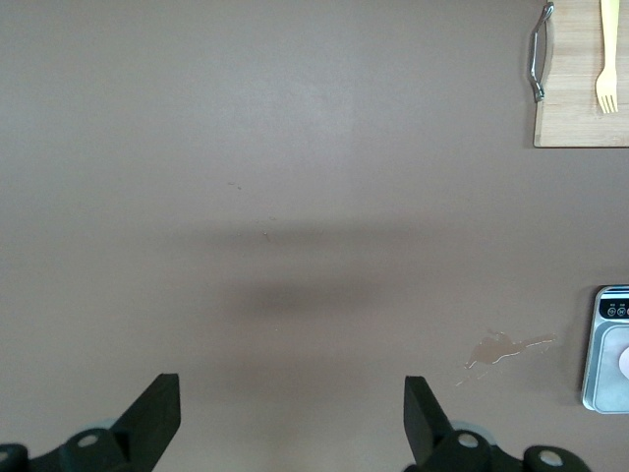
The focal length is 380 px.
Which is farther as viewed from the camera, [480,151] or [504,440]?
[504,440]

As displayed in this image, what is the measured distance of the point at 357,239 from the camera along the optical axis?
0.54 meters

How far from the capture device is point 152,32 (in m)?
0.48

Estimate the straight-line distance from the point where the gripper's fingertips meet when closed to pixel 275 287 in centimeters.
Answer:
39.5

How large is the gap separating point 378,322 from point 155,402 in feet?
1.55

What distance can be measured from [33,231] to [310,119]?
0.42 m

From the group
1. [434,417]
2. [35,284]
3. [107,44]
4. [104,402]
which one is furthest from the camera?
[104,402]

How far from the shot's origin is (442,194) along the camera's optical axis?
533 mm

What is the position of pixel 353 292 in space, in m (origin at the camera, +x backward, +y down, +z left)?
(-0.561, 0.077, -0.053)

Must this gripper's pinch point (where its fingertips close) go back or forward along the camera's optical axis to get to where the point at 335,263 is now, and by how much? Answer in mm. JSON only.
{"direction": "forward", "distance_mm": 386}

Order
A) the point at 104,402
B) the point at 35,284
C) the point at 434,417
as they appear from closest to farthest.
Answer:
the point at 434,417, the point at 35,284, the point at 104,402

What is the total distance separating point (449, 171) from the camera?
526mm

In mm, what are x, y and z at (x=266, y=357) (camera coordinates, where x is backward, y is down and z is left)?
(-580, 178, 77)

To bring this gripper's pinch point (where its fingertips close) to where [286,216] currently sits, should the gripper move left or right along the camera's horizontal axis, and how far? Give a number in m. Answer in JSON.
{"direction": "left", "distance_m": 0.033}

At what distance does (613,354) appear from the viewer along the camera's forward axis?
555mm

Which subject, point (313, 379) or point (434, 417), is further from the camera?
point (313, 379)

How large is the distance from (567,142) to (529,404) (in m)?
0.41

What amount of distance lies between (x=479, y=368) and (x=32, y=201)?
697 millimetres

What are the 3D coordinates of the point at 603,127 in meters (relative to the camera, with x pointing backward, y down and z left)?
(-0.509, -0.152, -0.386)

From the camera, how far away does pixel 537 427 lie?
61.7 centimetres

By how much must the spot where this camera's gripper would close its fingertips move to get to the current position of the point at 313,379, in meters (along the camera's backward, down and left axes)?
(-0.425, 0.153, -0.003)

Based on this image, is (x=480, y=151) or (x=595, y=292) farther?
(x=595, y=292)

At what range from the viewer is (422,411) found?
12.2 cm

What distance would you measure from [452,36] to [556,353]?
19.42 inches

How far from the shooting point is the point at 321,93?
500 mm

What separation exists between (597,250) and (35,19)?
2.692 ft

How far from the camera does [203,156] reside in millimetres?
514
